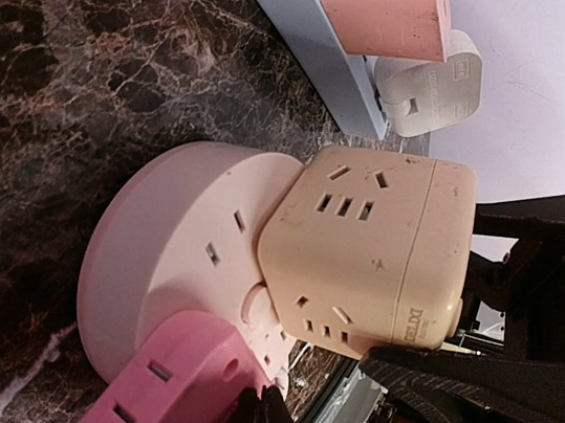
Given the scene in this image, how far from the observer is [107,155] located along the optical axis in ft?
0.289

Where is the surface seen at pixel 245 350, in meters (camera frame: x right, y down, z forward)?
(-0.008, 0.033, 0.081)

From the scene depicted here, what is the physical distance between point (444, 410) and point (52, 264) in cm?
13.0

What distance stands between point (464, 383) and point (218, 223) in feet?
0.265

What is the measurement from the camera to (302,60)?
154 mm

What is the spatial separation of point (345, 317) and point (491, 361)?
0.151 ft

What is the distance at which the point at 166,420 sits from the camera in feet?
0.207

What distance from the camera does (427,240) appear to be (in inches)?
3.49

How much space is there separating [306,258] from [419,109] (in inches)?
5.11

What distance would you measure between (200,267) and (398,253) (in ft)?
0.164

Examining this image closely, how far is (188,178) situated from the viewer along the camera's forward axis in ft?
0.291

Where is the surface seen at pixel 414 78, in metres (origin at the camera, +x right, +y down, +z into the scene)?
(0.065, -0.064, 0.158)

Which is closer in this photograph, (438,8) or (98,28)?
(98,28)

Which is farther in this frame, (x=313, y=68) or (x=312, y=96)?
(x=312, y=96)

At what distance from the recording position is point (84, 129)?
0.080 meters

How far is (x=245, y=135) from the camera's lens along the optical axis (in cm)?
14.0

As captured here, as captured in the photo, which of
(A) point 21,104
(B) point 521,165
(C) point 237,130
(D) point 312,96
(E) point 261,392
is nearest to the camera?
(A) point 21,104

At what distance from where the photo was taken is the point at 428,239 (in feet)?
0.292

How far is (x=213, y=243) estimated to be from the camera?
0.089 metres

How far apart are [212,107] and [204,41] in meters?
0.023

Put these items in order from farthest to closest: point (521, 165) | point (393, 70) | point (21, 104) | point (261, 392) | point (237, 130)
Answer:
point (521, 165), point (393, 70), point (237, 130), point (261, 392), point (21, 104)

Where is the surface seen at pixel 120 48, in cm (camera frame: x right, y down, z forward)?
(-4.3, -4.4, 8.3)

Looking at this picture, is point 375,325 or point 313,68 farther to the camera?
point 313,68
